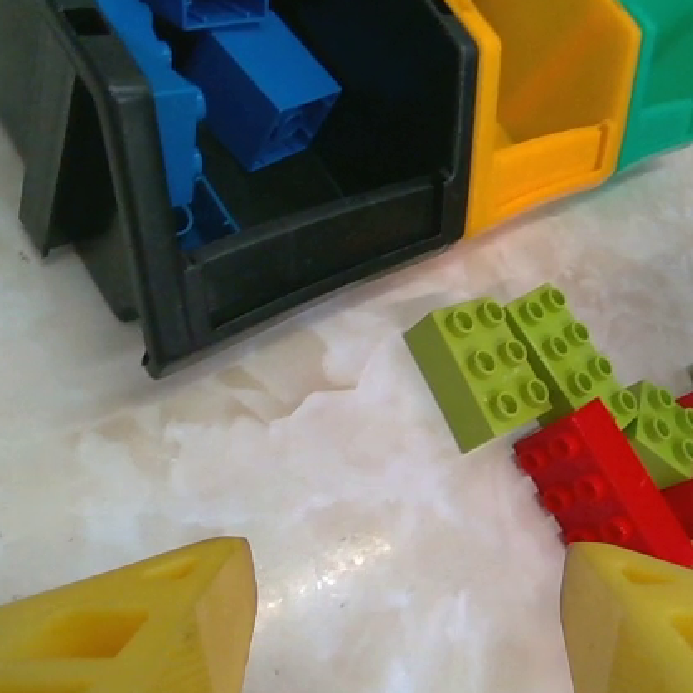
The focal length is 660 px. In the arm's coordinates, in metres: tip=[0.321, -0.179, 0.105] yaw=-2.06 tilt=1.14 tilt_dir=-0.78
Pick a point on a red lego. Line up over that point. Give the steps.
Red lego: pixel (600, 494)
Going straight down, the gripper lands at: (210, 653)
Offset right in the picture ≈ 0.112 m
Offset up in the picture ≈ 0.054 m
Picture right, in the arm's axes = (cos(yaw), sin(yaw)) = (cos(-2.06), sin(-2.06)) = (-0.470, -0.883)
Picture up, in the arm's axes = (-sin(yaw), cos(yaw)) = (0.883, -0.470)
Move = offset right * picture right + offset up * picture up = 0.112 * (-0.470, -0.883) + 0.054 * (0.883, -0.470) = (-0.005, -0.124) m
Goal = tip + move = (0.321, -0.179) + (-0.005, -0.124) = (0.316, -0.303) m
Distance to move = sqrt((-0.005)^2 + (-0.124)^2) = 0.124 m
Lined up to begin with (within 0.02 m)? 0.124 >= 0.02, so no
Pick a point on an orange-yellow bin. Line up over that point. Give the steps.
Orange-yellow bin: pixel (556, 38)
Going straight down, the gripper lands at: (210, 653)
Offset right in the picture ≈ 0.093 m
Offset up in the picture ≈ 0.255 m
Picture right, in the arm's axes = (cos(yaw), sin(yaw)) = (cos(-2.06), sin(-2.06)) = (-0.470, -0.883)
Picture up, in the arm's axes = (-sin(yaw), cos(yaw)) = (0.883, -0.470)
Move = offset right * picture right + offset up * picture up = 0.093 * (-0.470, -0.883) + 0.255 * (0.883, -0.470) = (0.181, -0.202) m
Goal = tip + move = (0.321, -0.179) + (0.181, -0.202) = (0.502, -0.381) m
Distance to move = sqrt(0.181^2 + (-0.202)^2) = 0.271 m
Lined up to begin with (within 0.02 m)? 0.271 >= 0.02, so no
